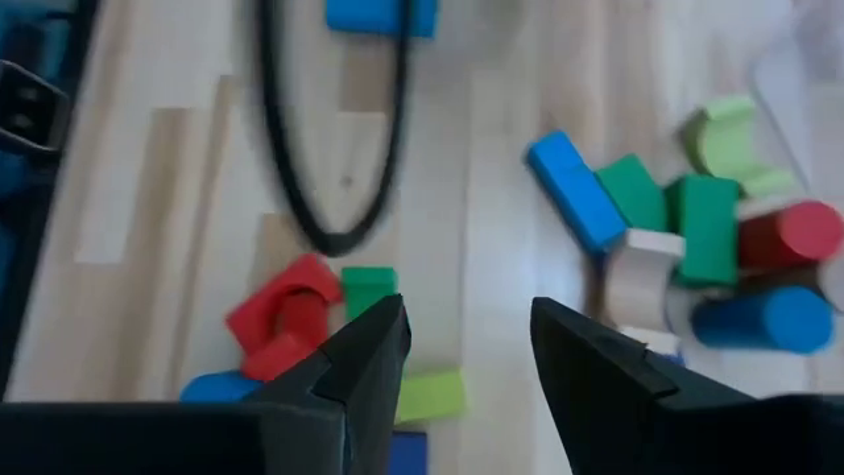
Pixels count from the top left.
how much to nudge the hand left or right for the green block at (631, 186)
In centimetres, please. right 11.0 cm
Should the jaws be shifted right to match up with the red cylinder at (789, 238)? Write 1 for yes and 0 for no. 1
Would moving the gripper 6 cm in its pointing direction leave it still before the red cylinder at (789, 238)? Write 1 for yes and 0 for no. 1
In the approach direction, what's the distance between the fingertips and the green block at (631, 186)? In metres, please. 0.155 m
